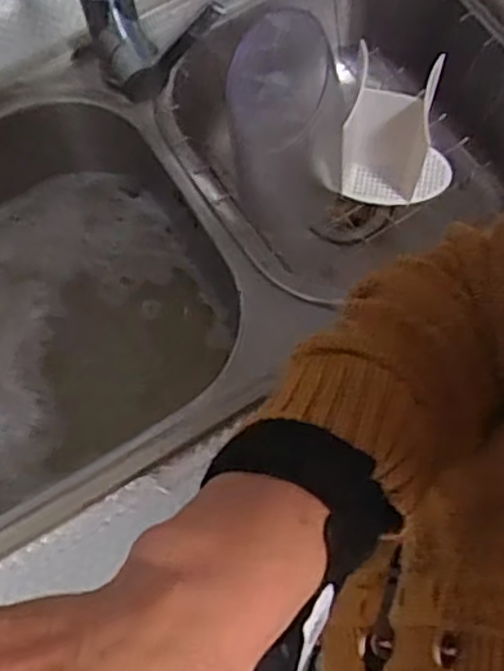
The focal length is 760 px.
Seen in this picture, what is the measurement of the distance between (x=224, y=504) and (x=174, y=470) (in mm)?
334

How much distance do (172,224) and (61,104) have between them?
0.158 metres

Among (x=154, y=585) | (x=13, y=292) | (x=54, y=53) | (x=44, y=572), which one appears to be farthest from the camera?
(x=13, y=292)

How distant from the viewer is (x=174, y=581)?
22.3 centimetres

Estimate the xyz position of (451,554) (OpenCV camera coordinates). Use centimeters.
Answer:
(8.9, 9.8, 34.1)

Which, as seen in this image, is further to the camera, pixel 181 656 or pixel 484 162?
pixel 484 162

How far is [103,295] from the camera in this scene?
77.8 centimetres

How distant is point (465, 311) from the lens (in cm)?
31.0

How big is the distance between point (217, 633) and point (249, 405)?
14.74 inches

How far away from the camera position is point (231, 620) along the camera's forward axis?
0.223 metres

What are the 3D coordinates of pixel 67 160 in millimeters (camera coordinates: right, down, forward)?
(-194, -184, 799)

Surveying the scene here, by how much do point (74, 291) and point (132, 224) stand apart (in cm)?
9.2

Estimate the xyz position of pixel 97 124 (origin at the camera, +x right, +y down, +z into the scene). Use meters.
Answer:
(-0.149, -0.204, 0.736)

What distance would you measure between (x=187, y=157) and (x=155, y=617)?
0.534 meters

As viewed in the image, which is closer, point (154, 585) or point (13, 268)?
point (154, 585)

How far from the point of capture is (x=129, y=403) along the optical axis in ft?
2.412

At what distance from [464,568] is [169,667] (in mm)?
173

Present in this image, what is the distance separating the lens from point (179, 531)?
9.59 inches

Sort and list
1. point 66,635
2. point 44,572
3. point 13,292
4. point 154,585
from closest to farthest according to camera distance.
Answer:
point 66,635, point 154,585, point 44,572, point 13,292

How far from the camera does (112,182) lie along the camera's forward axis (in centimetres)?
81.1

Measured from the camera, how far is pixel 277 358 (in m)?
0.603

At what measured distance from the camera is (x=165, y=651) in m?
0.203
